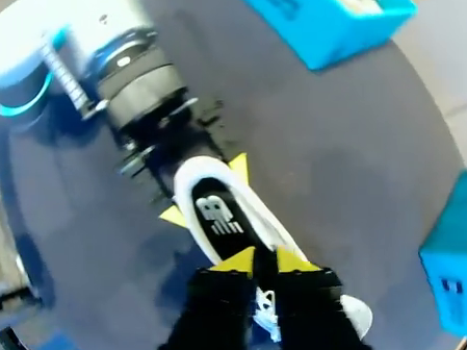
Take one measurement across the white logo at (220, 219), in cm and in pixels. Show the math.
True size ≈ 4.8 cm
Opposite edges: (206, 197), (229, 233)
Size in pixels = √((229 - 206)² + (233 - 197)²) = 43 px
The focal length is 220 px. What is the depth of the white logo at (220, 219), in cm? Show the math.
Depth = focal length × true size / size in pixels = 220 × 4.8 / 43 = 24.6 cm
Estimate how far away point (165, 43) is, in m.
0.300
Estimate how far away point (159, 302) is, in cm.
23.4
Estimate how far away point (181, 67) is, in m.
0.299
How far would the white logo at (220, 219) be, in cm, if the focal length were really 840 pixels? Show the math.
Depth = focal length × true size / size in pixels = 840 × 4.8 / 43 = 93.8 cm
